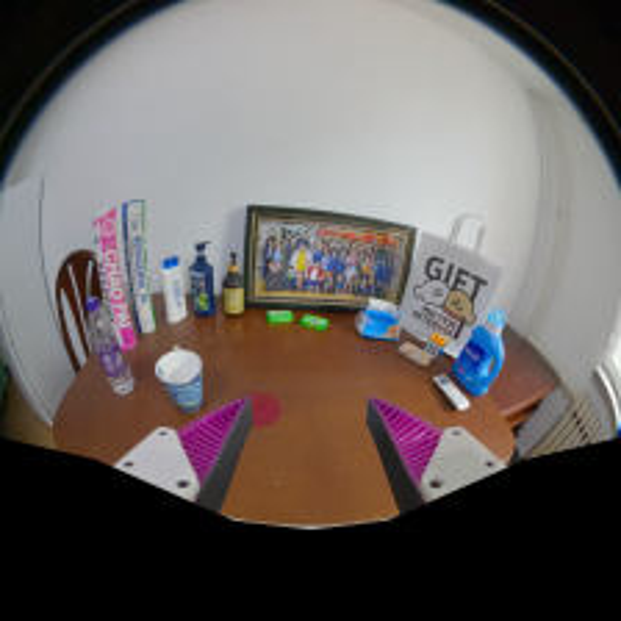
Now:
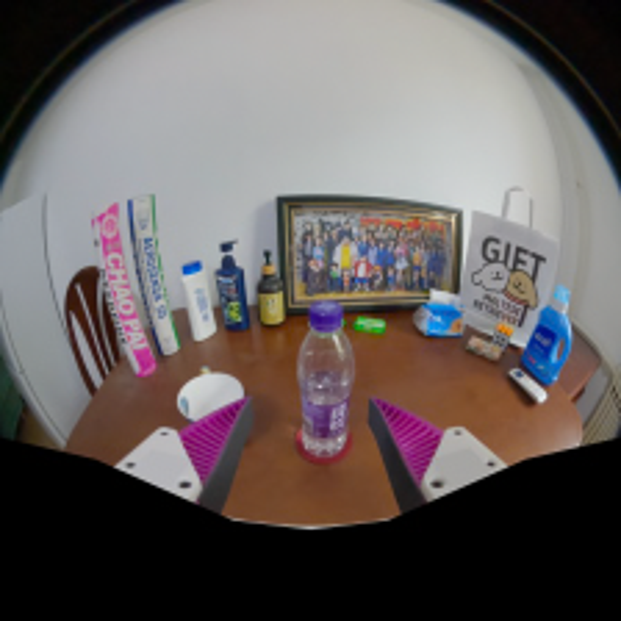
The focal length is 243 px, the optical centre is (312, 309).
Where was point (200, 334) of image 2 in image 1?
[174, 317]
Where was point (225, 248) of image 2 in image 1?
[200, 247]
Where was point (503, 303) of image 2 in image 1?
[440, 317]
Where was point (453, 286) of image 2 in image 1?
[398, 295]
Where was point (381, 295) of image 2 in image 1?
[329, 297]
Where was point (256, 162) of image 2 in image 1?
[234, 171]
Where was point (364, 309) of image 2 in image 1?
[313, 307]
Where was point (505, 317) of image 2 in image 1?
[442, 329]
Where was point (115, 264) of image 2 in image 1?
[110, 259]
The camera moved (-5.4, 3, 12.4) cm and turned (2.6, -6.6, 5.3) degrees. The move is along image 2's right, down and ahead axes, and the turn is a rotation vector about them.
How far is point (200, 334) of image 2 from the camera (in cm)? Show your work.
In image 1: (174, 317)
Lens distortion: too large to triangulate
Depth by eye ~ 59.1 cm
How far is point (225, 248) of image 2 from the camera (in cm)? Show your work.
In image 1: (200, 247)
Lens distortion: too large to triangulate
Depth by eye ~ 56.0 cm
